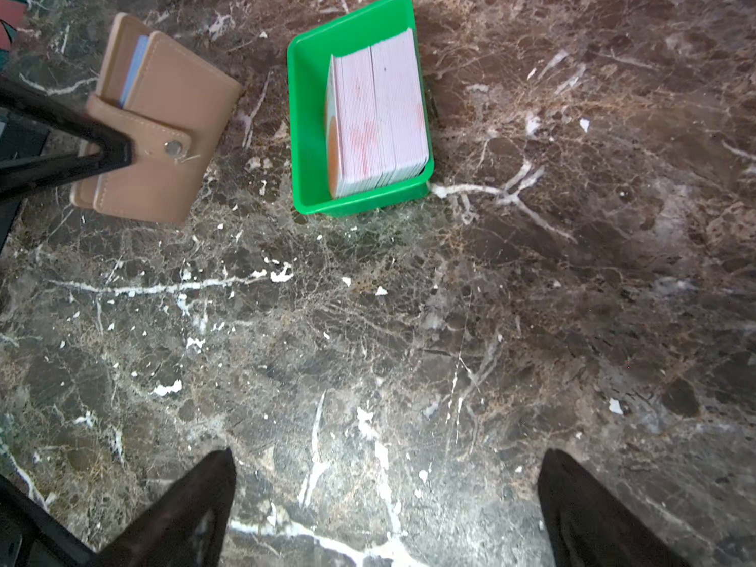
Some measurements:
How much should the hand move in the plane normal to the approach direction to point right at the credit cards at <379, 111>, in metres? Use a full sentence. The sideways and vertical offset from the gripper's axis to the credit cards at <379, 111> is 0.004m left and 0.076m up.
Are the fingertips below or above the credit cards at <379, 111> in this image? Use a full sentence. The fingertips appear below the credit cards at <379, 111> in the image.
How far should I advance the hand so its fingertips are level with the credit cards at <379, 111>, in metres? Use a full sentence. The approach-axis offset between the TCP and the credit cards at <379, 111> is 0.170m.
